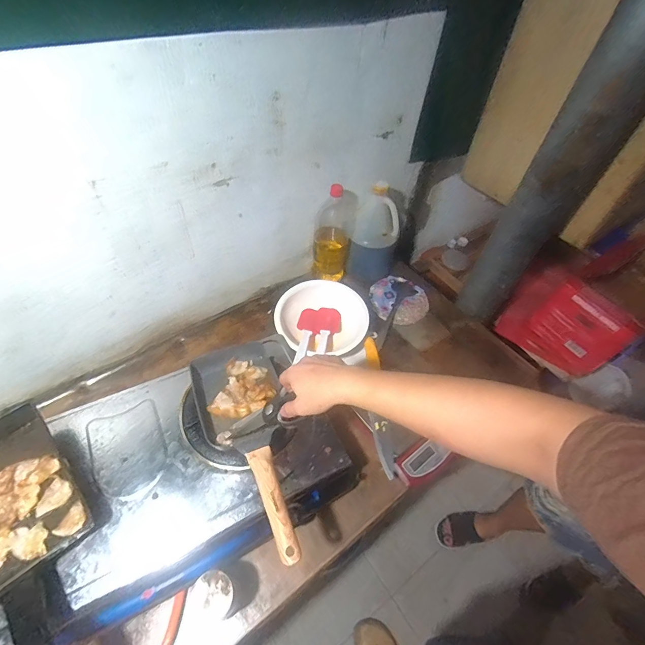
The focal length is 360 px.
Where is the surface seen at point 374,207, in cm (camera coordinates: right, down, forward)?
(13.3, -29.3, 91.8)

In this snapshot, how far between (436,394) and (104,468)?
57.1cm

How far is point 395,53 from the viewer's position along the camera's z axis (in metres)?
0.713

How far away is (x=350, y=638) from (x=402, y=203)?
134.6 cm

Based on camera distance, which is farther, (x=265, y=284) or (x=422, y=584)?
(x=422, y=584)

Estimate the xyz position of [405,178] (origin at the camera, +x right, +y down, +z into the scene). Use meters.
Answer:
(0.237, -0.414, 1.031)

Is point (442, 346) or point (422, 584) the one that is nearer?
point (442, 346)

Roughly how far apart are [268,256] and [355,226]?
0.243 m

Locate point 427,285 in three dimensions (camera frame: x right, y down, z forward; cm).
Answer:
(31.4, -11.0, 106.9)

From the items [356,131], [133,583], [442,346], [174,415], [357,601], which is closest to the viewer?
[133,583]

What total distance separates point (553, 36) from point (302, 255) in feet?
2.236

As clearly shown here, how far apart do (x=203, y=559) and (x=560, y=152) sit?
3.078 ft

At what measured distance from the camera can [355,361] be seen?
2.884 ft

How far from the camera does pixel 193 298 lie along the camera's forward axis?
86.8cm

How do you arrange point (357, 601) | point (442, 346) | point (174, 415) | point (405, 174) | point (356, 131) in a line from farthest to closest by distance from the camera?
point (357, 601), point (405, 174), point (442, 346), point (356, 131), point (174, 415)

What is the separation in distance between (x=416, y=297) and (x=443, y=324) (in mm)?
109

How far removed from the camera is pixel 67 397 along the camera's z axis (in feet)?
2.638

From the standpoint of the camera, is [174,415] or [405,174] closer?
[174,415]

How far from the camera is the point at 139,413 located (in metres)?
0.674

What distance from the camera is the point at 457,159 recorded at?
3.414ft

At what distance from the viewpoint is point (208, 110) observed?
1.963 ft

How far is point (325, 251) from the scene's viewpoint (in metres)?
0.981

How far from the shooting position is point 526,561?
1166 millimetres
